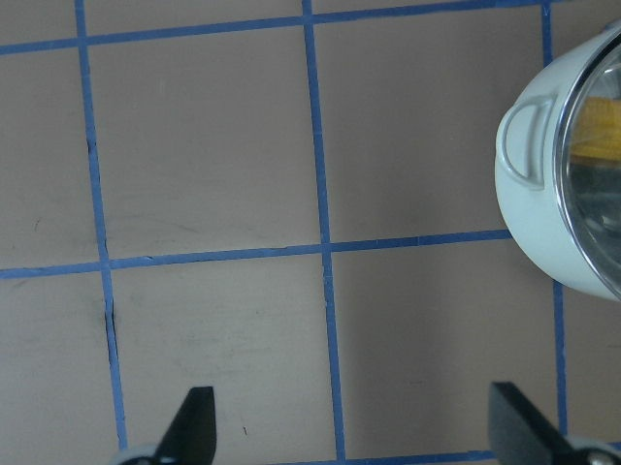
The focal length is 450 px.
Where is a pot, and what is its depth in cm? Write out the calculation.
Position in the image: (530, 195)
Opposite edges: (557, 58), (557, 281)
Span in the image = 281 - 58 = 223 px
True span ~ 19.4 cm
Distance from the camera = focal length * true span / span in the image = 450 * 19.4 / 223 = 39.1 cm
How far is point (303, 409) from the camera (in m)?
0.486
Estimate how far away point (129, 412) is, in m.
0.493
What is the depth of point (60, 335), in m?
0.490
